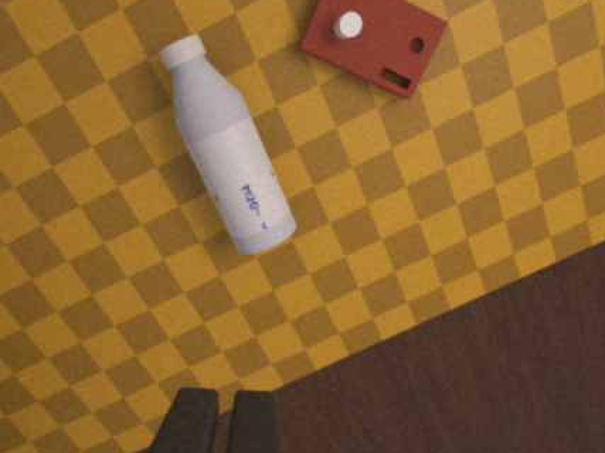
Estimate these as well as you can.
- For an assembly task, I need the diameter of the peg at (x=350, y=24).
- 16 mm
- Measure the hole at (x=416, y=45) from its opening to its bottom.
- 8 mm
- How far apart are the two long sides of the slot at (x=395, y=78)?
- 8 mm
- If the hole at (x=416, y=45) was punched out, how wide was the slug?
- 11 mm
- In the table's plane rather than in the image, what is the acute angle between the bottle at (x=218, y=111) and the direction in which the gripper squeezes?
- 65 deg
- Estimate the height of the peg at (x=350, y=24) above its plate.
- 19 mm
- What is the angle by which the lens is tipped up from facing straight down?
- 20 deg
